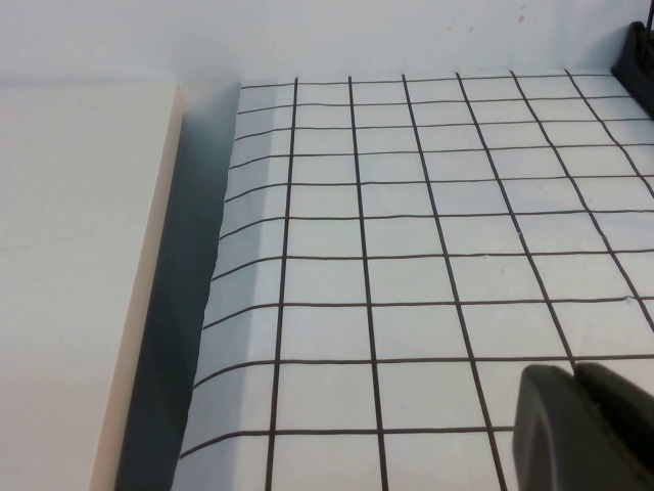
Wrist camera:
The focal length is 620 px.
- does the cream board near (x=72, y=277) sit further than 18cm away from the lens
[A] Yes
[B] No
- [A]
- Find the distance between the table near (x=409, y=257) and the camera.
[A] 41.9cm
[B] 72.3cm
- [A]
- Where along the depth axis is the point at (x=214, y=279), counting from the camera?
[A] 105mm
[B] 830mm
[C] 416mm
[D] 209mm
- [C]
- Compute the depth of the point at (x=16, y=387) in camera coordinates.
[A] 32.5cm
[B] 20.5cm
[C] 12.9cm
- [A]
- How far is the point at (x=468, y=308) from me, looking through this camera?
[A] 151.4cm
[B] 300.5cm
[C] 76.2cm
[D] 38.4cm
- [D]
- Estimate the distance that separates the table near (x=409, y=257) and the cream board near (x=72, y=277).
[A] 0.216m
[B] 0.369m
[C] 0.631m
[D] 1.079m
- [A]
